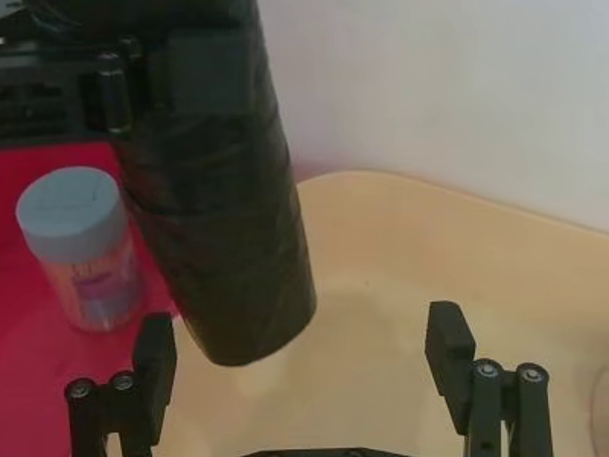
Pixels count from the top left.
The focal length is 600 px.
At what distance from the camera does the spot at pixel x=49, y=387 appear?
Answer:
30.5cm
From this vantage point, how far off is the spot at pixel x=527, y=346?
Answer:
31.7cm
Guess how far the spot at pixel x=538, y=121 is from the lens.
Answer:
26.1cm
